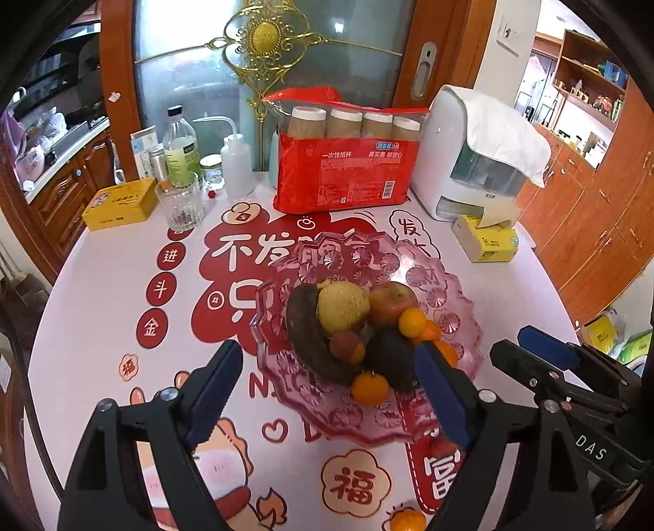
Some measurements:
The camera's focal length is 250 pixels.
### Which of these is closer to the viewer: the yellow tissue box at (486, 241) or the spot at (398, 466)?
The spot at (398, 466).

### Is the pear at (341, 306) more distant from the camera than 100mm? (Y/N)
Y.

### Find the distance between the small brown fruit at (344, 345) and the camera. No need to be exact.
250mm.

